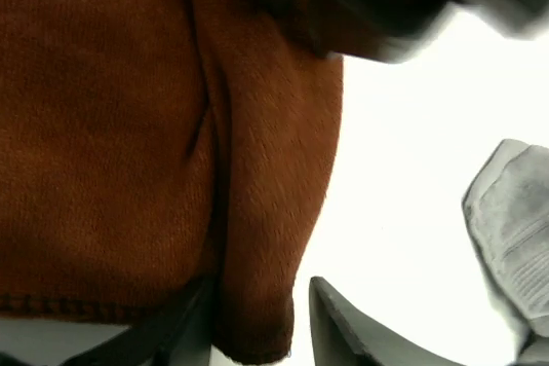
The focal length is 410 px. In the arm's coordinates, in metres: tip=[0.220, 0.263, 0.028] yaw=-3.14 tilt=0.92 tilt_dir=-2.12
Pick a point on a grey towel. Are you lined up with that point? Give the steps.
Grey towel: pixel (525, 200)
Where the gripper would land if lowered straight down: (262, 289)
Error right in the picture ≈ 0.235 m
Error up in the picture ≈ 0.029 m
Picture right, in the arm's axes = (cos(yaw), sin(yaw)) = (cos(-3.14), sin(-3.14)) = (-1.000, -0.002)
Picture up, in the arm's axes = (-sin(yaw), cos(yaw)) = (0.002, -1.000)
Move = error right × picture right + error up × picture up = 0.235 × (-1.000, -0.002) + 0.029 × (0.002, -1.000) = (-0.235, -0.029) m
Target = tip + move = (0.220, 0.263) + (-0.235, -0.029) = (-0.015, 0.234) m
Distance to move = √((-0.235)² + (-0.029)²) = 0.237 m
Lined up (within 0.02 m)? 0.237 ≥ 0.02, so no
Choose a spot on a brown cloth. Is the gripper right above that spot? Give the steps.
Brown cloth: pixel (132, 141)
Where the gripper would land if lowered straight down: (262, 289)
Error right in the picture ≈ -0.043 m
Error up in the picture ≈ 0.051 m
Picture right, in the arm's axes = (cos(yaw), sin(yaw)) = (cos(-3.14), sin(-3.14)) = (-1.000, -0.002)
Picture up, in the arm's axes = (-sin(yaw), cos(yaw)) = (0.002, -1.000)
Move = error right × picture right + error up × picture up = -0.043 × (-1.000, -0.002) + 0.051 × (0.002, -1.000) = (0.043, -0.051) m
Target = tip + move = (0.220, 0.263) + (0.043, -0.051) = (0.263, 0.212) m
Distance to move = √(0.043² + (-0.051)²) = 0.067 m
Lined up (within 0.02 m)? 0.067 ≥ 0.02, so no
